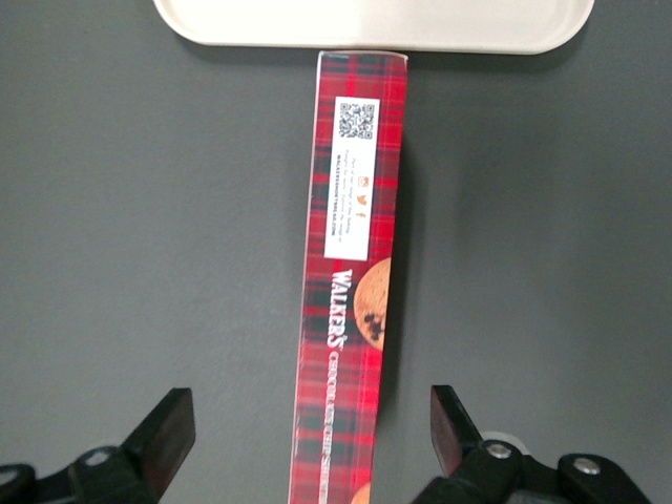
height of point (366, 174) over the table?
8.1 cm.
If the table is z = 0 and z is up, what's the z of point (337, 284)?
8.1 cm.
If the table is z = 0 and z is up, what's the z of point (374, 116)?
8.1 cm.
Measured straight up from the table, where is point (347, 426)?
8.1 cm.
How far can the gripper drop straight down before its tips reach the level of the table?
11.1 cm.
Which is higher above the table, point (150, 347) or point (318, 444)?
Point (318, 444).
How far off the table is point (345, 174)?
8.1 cm.
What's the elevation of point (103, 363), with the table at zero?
0.0 cm.
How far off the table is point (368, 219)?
8.1 cm.
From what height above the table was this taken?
26.8 cm.
